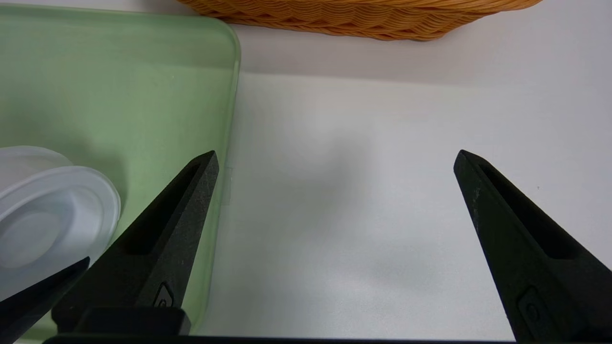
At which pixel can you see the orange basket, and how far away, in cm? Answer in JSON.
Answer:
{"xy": [359, 19], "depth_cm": 24.0}

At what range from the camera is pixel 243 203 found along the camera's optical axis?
9.78 inches

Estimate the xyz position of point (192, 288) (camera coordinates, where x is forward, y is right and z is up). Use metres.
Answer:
(0.233, -0.087, -0.086)

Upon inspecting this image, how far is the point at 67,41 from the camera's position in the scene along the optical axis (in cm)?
27.9

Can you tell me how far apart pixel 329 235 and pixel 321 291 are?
42 mm

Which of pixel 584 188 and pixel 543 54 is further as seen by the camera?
pixel 543 54

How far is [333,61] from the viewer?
0.274 meters

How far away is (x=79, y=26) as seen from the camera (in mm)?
281

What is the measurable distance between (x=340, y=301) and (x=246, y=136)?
0.150m

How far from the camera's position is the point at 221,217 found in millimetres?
246

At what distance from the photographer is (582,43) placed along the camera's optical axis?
10.86 inches

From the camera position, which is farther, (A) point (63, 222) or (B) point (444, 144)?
(B) point (444, 144)

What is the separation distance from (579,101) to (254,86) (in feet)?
0.920

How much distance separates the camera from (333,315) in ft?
0.754

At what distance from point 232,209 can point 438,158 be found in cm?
17.3

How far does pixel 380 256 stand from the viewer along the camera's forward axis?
23.8 cm

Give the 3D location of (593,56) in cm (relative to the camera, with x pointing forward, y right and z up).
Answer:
(27.3, 25.3, 10.5)

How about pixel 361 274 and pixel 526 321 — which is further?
pixel 361 274
